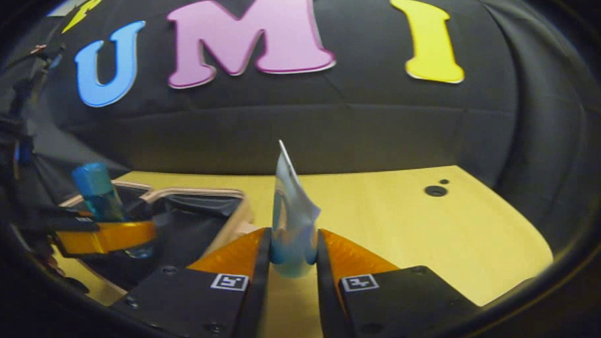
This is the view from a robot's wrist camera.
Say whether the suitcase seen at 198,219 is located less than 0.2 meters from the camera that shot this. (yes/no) No.
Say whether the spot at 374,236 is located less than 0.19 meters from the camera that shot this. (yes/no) No.
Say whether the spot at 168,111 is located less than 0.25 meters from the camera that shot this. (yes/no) No.
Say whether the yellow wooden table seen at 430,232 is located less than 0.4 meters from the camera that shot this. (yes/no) Yes.
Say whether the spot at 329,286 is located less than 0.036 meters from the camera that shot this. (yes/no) No.
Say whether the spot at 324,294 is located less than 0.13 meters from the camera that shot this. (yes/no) Yes.
